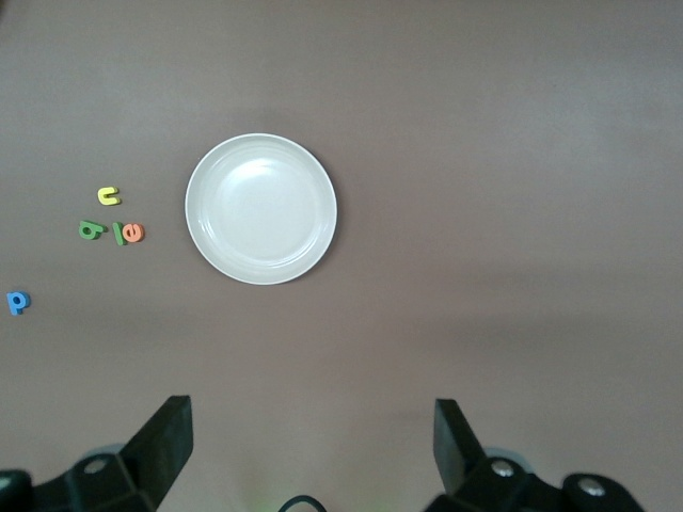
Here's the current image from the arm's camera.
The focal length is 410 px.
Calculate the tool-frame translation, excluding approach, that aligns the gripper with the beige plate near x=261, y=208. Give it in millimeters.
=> Left: 97 millimeters, up: 80 millimeters
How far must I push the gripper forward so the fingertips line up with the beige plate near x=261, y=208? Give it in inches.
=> Approx. 16.1 inches
